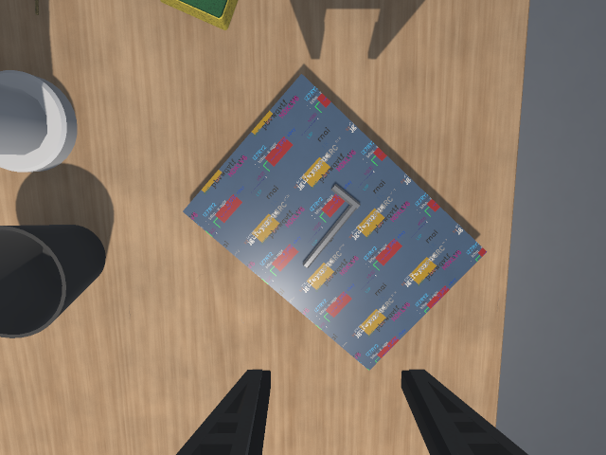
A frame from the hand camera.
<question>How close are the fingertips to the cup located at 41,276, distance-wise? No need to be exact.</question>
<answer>About 0.37 m from the cup located at 41,276.</answer>
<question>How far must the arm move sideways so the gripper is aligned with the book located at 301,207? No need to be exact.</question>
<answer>Estimate: 0.01 m left.</answer>
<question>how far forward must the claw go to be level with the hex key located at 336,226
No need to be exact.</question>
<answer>0.25 m in the pointing direction.</answer>
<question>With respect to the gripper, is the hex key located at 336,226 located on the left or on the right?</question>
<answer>Should be right.</answer>
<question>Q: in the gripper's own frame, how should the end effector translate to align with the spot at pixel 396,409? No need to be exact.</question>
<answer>0.10 m right and 0.22 m down to line up with the spot at pixel 396,409.</answer>
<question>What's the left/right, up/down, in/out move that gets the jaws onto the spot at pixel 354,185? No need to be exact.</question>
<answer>0.04 m right, 0.03 m up and 0.26 m forward in the hand's frame.</answer>
